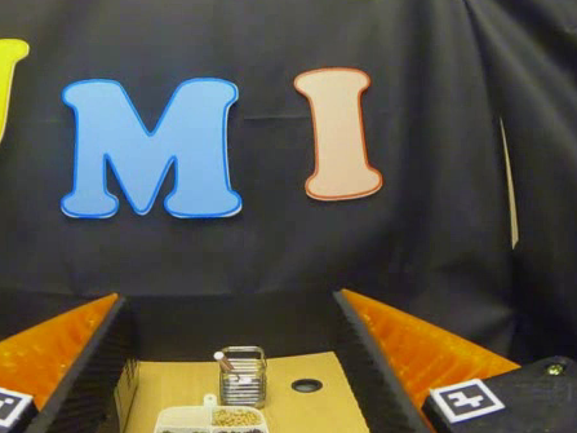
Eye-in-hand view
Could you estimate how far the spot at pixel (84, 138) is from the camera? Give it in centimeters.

69.0 cm

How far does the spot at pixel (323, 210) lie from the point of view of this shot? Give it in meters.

0.802 m

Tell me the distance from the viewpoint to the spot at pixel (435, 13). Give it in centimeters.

84.0 cm

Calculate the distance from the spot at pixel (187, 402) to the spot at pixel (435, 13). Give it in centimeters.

105.3 cm

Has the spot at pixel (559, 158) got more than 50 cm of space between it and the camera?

yep

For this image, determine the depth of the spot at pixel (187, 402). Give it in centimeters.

61.6 cm

